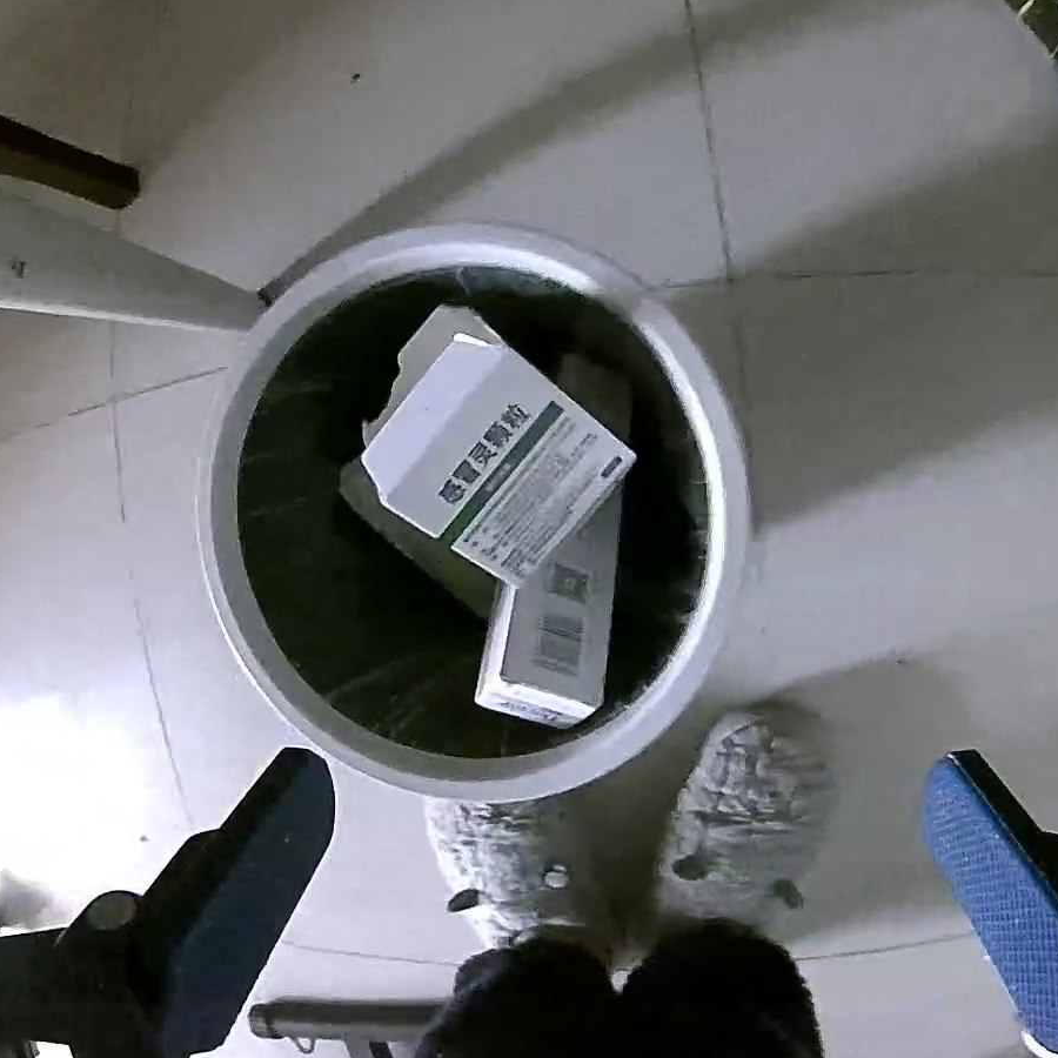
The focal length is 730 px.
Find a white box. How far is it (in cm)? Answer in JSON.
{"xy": [486, 455], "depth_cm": 27.8}
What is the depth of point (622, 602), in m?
0.369
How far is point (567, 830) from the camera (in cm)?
54.3
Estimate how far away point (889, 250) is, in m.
0.522
